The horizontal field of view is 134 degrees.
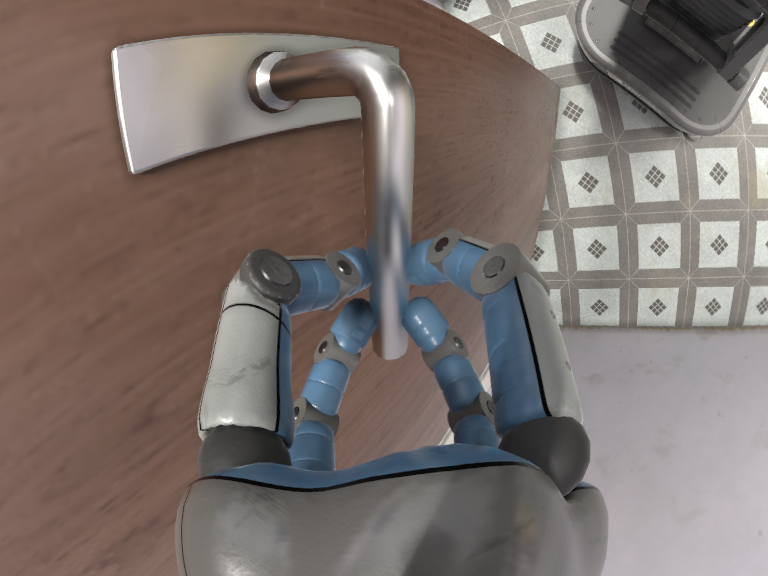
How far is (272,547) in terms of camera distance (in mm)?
27

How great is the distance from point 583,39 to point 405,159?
2.658ft

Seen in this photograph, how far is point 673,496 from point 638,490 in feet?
0.304

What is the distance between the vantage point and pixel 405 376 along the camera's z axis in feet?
1.131

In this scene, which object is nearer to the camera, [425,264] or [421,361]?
[425,264]

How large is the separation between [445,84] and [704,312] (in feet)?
3.989

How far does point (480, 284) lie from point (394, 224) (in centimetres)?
3.6

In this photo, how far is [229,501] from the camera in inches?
1.22

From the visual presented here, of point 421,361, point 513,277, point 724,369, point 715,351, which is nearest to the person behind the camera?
point 513,277

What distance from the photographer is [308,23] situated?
0.349ft

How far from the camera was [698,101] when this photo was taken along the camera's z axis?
0.398 m

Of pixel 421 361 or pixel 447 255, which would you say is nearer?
pixel 447 255

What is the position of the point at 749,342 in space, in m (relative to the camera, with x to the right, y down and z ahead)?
(1.221, 0.182, 0.588)

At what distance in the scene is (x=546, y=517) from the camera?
0.088ft

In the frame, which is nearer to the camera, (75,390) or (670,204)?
(75,390)

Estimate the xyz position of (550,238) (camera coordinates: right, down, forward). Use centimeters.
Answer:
(57.5, -17.1, 102.6)

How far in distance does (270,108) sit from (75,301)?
9.5 cm

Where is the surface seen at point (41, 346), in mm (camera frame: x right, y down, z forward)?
(-109, 19, 62)

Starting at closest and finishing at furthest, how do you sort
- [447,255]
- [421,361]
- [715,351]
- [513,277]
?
[513,277], [447,255], [421,361], [715,351]

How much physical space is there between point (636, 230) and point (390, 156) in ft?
3.611

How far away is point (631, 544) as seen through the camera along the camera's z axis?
1.242 feet

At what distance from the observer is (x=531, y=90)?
44.9cm

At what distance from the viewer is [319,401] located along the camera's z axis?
0.109m
